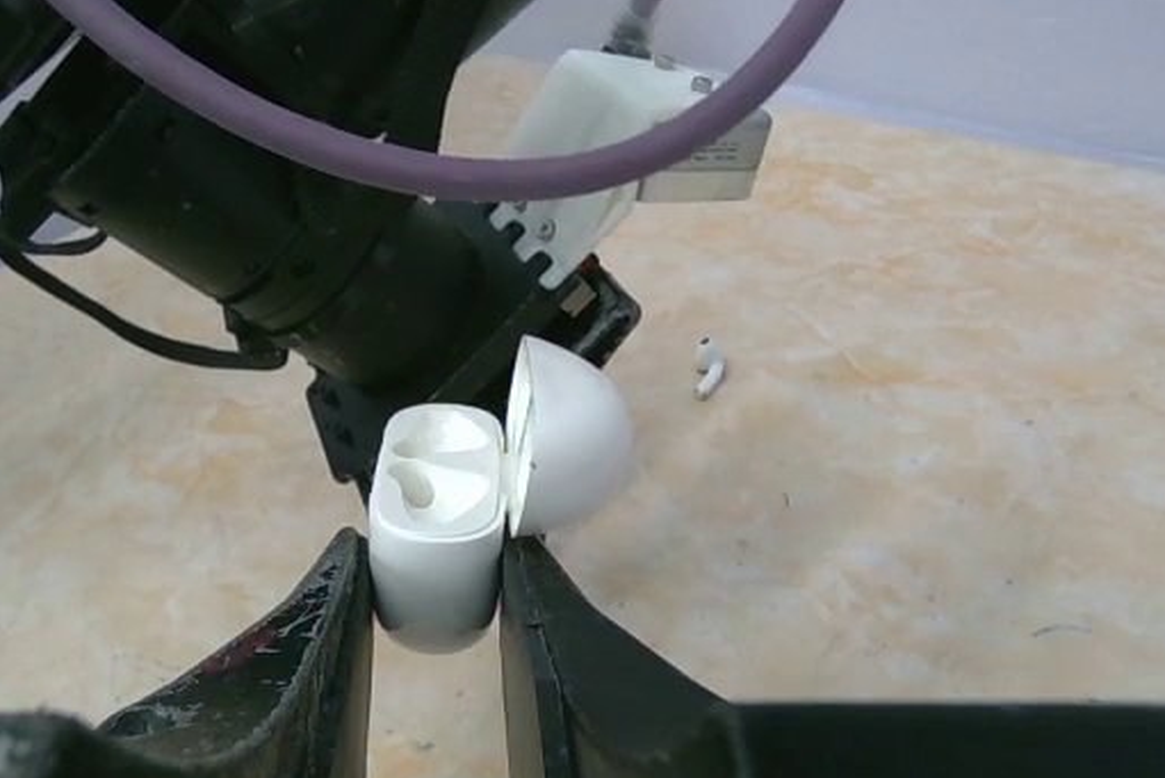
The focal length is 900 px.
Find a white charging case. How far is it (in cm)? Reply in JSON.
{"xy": [463, 482], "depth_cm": 13.6}
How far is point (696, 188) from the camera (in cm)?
23.8
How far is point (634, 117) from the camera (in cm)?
21.9
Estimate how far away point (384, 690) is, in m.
0.328
